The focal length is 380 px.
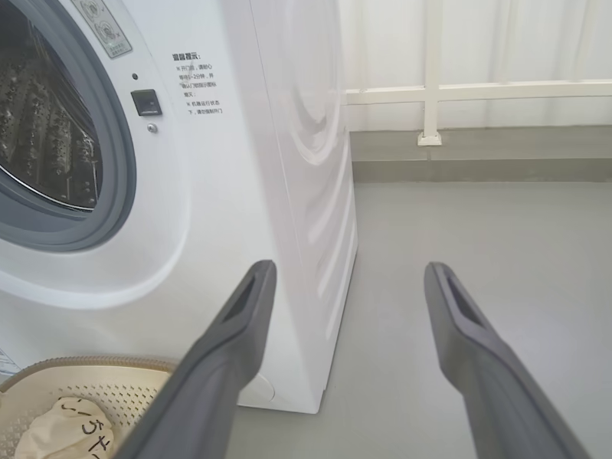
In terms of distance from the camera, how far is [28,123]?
0.687 m

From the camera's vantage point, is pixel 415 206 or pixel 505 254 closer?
pixel 505 254

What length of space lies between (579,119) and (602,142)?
6.09 inches

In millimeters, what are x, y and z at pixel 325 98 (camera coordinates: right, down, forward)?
(29, -191, 554)

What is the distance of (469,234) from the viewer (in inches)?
34.49

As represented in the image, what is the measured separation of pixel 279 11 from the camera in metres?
0.357

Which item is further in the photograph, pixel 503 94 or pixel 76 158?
pixel 503 94

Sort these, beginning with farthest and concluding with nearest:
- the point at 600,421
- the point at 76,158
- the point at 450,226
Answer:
the point at 450,226 → the point at 76,158 → the point at 600,421

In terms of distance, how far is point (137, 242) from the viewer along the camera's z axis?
1.445ft

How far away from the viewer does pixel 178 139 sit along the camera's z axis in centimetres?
34.0

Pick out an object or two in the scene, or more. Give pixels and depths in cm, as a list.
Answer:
- basket [79, 361]: 54.0 cm
- white railing [539, 90]: 102.8 cm

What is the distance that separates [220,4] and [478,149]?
103.3 cm

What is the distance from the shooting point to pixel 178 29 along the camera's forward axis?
0.281 metres

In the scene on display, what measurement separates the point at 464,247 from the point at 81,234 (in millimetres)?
733

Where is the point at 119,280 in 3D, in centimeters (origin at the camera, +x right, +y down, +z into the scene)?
(-22.9, 6.4, 48.2)

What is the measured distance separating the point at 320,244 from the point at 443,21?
2.898ft

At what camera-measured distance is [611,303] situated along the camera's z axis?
0.632 meters

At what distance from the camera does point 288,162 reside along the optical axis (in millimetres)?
388
